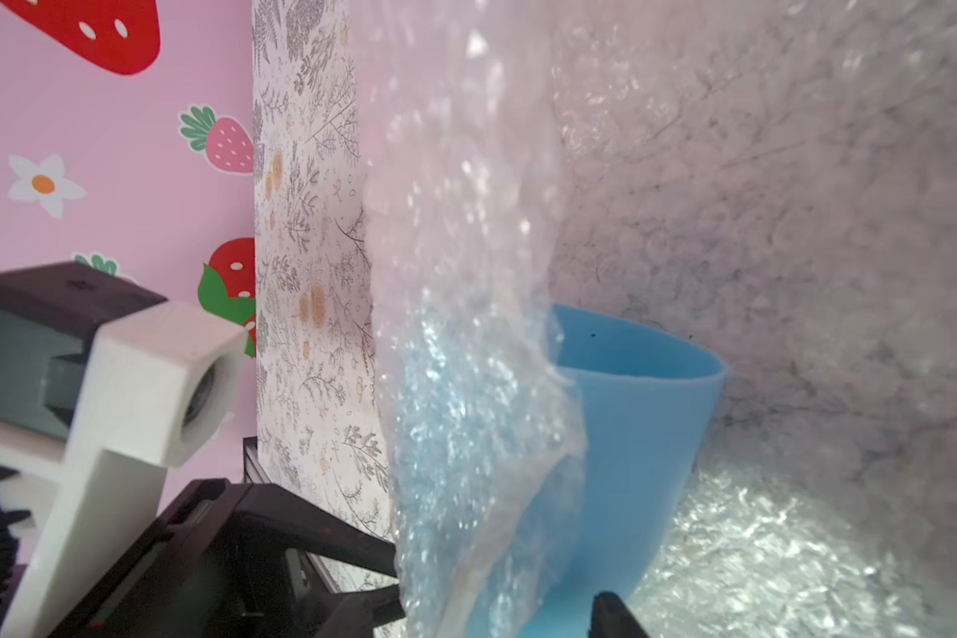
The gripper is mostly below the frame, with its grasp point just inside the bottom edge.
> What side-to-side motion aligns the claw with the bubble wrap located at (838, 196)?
Measured sideways from the fingers, the position of the bubble wrap located at (838, 196) is 8.8 cm right.
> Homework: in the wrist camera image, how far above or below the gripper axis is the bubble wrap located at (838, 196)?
In the wrist view, the vertical jog that puts the tool tip in line with the bubble wrap located at (838, 196) is 7.8 cm up.
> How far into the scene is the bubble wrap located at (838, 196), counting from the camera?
Relative to the camera, the bubble wrap located at (838, 196) sits at a depth of 10.6 cm.
